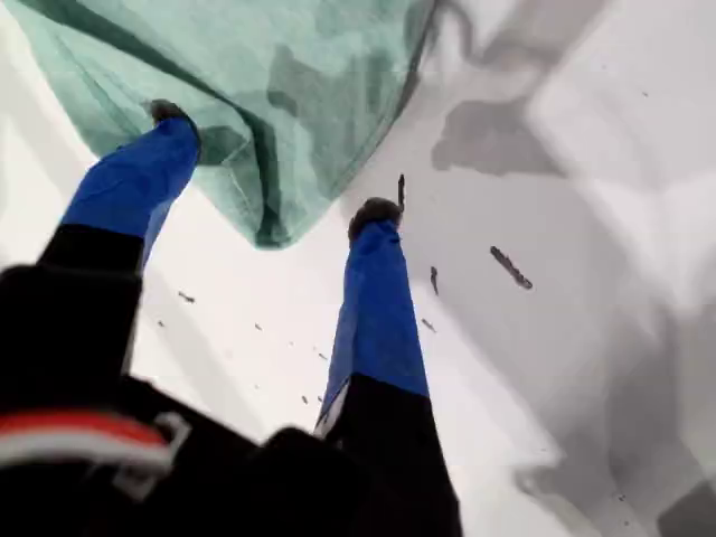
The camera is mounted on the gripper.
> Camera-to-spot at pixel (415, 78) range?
Maybe 17.2 centimetres.
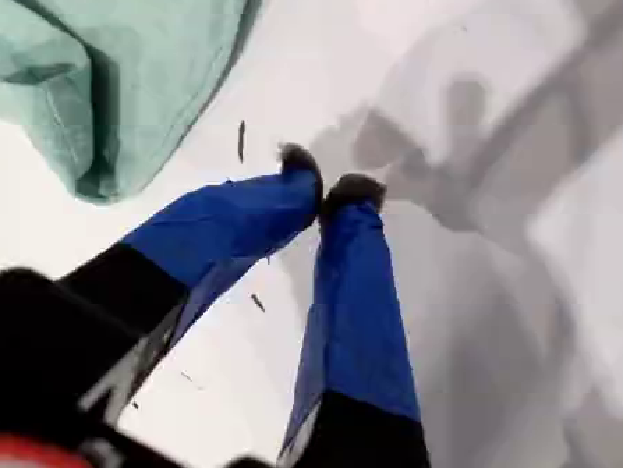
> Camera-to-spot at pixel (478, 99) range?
Maybe 16.3 centimetres.
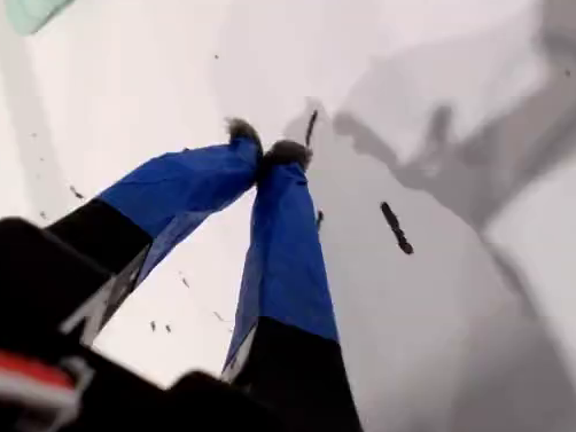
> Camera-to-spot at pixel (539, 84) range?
Maybe 14.8 centimetres.
